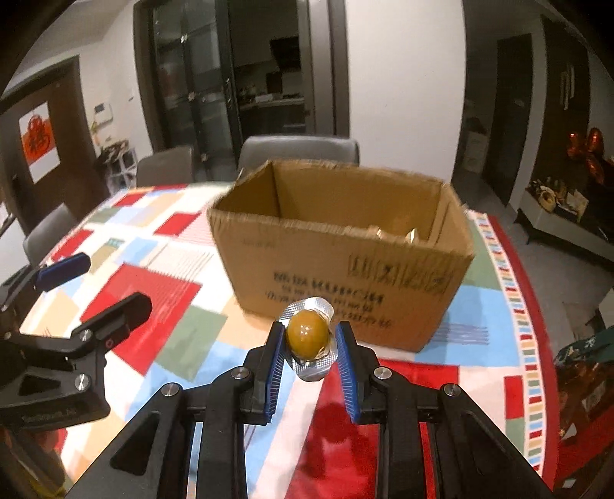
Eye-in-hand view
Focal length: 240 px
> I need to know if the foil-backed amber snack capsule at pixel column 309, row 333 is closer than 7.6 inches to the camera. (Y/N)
Y
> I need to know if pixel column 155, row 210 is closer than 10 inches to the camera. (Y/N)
N
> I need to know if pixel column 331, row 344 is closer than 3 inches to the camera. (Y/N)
N
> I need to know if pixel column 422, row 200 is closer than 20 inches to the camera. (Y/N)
Y
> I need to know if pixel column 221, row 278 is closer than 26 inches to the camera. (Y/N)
Y
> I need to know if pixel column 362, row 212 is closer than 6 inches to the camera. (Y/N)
N
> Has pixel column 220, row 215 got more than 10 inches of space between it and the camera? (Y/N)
N
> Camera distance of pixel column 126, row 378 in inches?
8.6 inches
